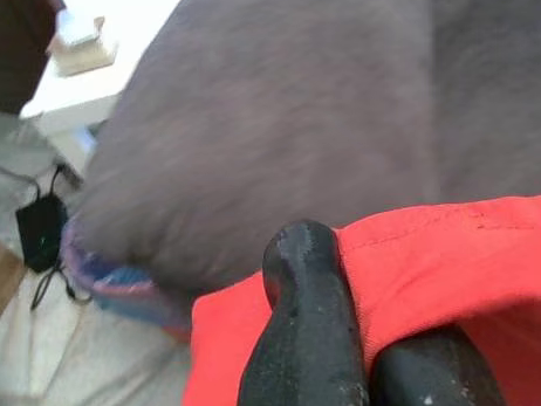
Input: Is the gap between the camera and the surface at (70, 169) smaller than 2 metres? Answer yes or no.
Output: yes
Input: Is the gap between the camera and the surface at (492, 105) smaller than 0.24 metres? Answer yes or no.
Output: no
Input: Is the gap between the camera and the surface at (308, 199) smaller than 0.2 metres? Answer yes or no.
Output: no
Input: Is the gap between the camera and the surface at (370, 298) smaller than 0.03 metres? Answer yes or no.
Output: no
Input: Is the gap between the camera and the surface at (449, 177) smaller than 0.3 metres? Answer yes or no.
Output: no
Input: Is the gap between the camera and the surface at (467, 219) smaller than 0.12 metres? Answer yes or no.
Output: yes
